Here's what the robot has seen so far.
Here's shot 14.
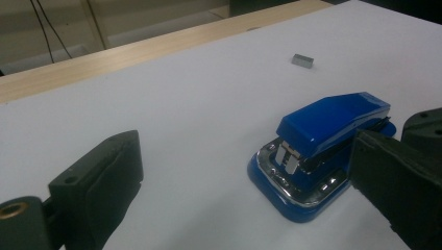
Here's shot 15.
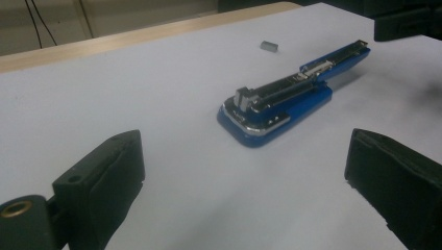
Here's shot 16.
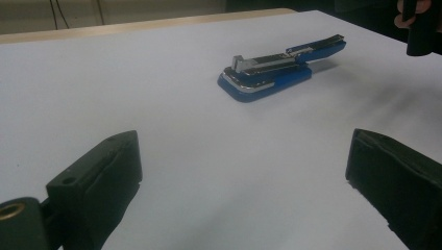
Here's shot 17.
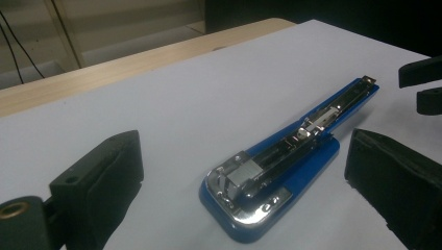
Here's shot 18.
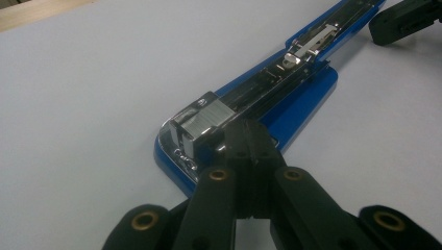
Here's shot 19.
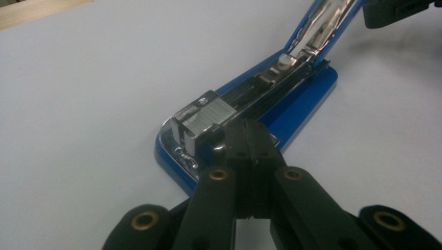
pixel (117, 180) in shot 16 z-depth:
7cm
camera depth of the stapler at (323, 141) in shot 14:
12cm
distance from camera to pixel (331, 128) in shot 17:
20cm
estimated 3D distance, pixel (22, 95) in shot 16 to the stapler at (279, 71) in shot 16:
28cm
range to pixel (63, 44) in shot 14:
111cm
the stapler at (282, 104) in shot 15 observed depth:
22cm
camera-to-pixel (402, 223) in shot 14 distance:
7cm
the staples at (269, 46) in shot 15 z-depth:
33cm
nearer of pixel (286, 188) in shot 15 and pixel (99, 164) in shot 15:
Pixel (99, 164) in shot 15
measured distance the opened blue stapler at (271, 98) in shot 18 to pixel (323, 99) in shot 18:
5cm
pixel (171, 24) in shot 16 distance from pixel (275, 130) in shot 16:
36cm
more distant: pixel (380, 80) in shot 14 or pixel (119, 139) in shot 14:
Pixel (380, 80) in shot 14
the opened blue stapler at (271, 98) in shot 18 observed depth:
12cm
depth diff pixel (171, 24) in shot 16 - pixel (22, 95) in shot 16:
25cm
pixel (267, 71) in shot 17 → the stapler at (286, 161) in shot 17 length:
18cm
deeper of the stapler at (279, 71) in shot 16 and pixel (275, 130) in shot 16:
The stapler at (279, 71) in shot 16
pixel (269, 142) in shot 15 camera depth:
21cm
